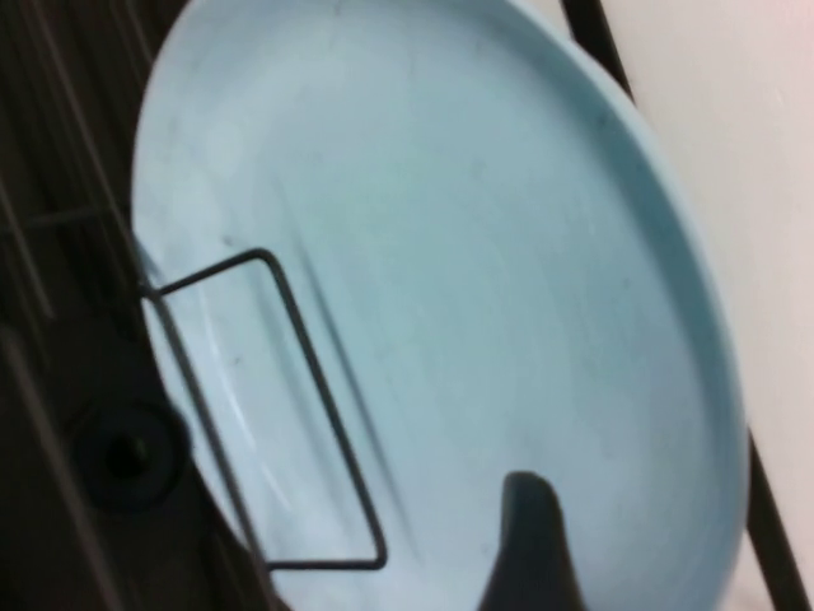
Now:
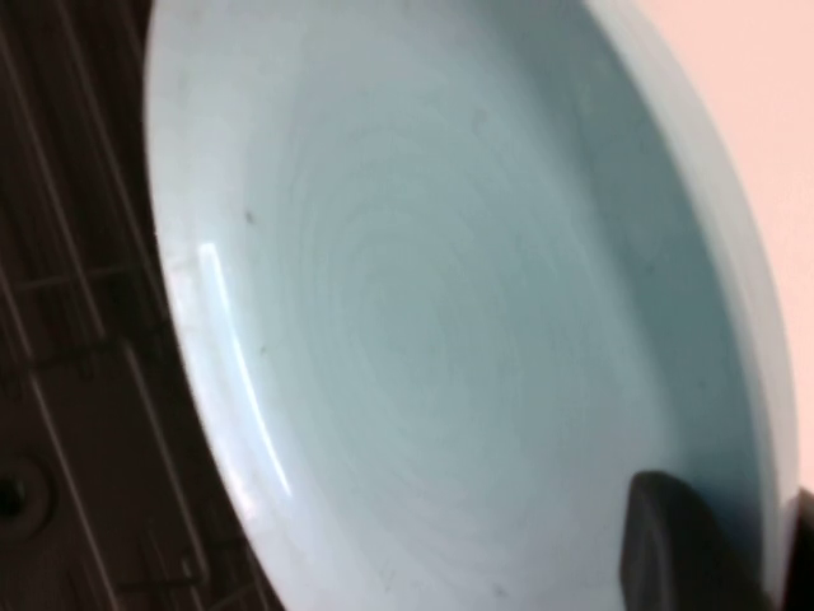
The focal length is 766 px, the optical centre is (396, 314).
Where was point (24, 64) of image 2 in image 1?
out of view
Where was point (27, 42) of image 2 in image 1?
out of view
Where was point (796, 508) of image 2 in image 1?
on the gripper
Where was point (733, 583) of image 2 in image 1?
on the gripper
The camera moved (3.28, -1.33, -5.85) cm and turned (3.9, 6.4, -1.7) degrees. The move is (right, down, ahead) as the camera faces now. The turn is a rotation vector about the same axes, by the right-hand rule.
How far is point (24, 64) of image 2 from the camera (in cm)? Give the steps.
Same point in image 1: out of view, so can't triangulate
Estimated depth ≈ 35.9 cm
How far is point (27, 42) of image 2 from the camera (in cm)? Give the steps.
Same point in image 1: out of view, so can't triangulate
Estimated depth ≈ 36.2 cm
